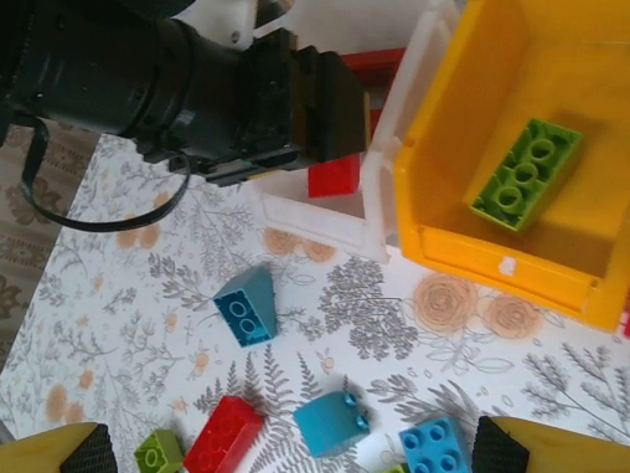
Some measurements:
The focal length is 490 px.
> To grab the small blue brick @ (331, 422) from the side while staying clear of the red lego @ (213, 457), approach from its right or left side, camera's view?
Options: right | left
right
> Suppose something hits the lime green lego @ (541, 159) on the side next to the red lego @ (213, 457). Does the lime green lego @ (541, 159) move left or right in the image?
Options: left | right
right
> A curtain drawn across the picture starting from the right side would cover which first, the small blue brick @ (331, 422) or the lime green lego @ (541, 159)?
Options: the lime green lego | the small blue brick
the lime green lego
